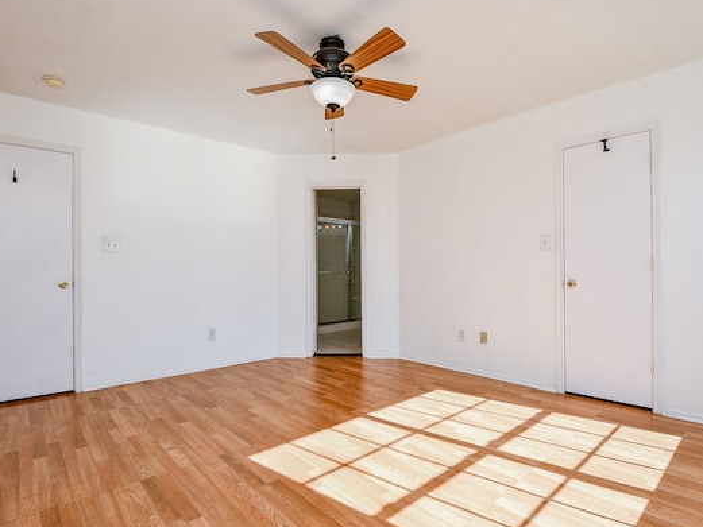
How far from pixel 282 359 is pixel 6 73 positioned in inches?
137

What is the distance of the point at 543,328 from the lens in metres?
3.35

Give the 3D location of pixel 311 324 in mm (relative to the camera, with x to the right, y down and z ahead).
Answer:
(-483, 745, 4689)

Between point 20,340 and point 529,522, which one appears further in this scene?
point 20,340

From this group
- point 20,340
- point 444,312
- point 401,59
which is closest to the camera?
point 401,59

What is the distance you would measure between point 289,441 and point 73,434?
56.6 inches

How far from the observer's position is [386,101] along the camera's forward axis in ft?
10.4

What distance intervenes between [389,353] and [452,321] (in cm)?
94

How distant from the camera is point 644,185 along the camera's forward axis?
2782 millimetres

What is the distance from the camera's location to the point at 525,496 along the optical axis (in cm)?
176

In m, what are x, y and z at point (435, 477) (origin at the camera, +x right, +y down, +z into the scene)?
(0.43, 1.11, 1.94)

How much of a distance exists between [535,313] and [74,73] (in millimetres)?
4099

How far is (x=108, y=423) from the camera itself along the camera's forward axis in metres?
2.74

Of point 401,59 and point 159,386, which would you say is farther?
point 159,386

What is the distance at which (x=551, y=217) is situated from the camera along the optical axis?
3313mm

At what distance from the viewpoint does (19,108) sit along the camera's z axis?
10.7ft

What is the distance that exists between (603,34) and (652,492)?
99.0 inches

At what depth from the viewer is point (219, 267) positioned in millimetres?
4340

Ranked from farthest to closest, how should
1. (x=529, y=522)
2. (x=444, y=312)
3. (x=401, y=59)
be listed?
(x=444, y=312)
(x=401, y=59)
(x=529, y=522)

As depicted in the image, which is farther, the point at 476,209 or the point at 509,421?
the point at 476,209

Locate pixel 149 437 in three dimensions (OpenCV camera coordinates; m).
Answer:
(-1.29, 1.12, 2.50)

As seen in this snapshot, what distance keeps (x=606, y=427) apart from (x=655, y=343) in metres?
0.77

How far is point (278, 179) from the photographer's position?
4.77 meters
